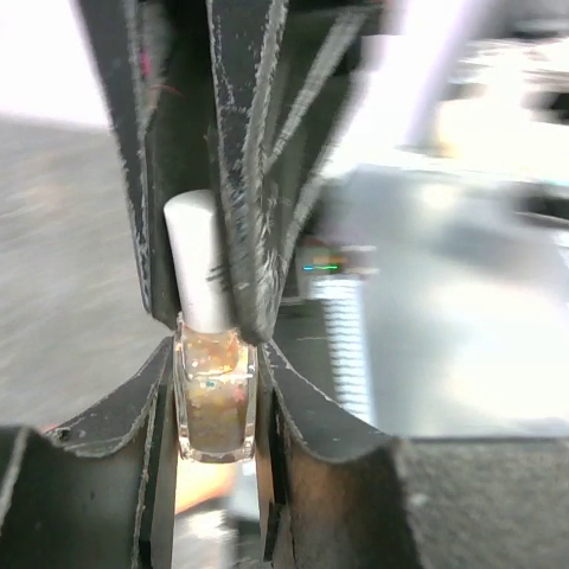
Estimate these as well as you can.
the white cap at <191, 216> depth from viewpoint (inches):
3.7
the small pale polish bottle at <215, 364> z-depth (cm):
11.0
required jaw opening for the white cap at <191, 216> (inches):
0.4
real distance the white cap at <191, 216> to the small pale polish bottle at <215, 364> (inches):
1.4
